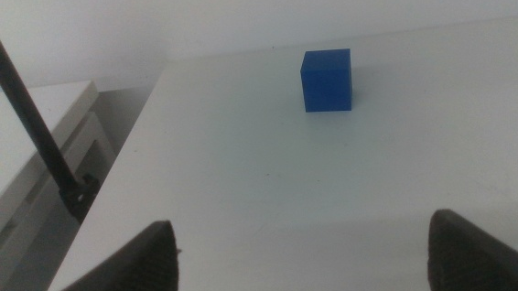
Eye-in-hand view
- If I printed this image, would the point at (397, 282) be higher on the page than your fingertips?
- No
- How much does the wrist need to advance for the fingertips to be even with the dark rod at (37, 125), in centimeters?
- 28.7 centimeters
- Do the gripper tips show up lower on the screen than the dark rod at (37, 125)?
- Yes
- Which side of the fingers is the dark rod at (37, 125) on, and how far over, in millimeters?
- Left by 255 millimeters
